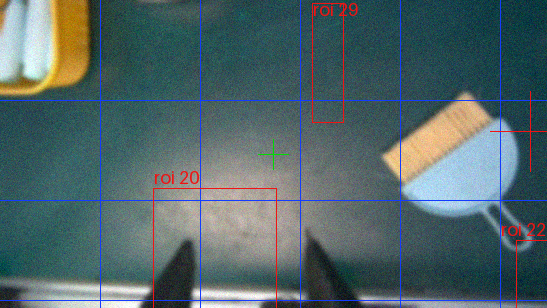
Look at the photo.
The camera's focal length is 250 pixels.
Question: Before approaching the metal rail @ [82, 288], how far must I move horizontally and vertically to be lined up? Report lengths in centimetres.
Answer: 25.8 centimeters to the left and 31.0 centimeters down in the gripper's frame.

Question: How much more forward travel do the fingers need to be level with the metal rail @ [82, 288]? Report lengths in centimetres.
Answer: Estimated 17.3 centimeters.

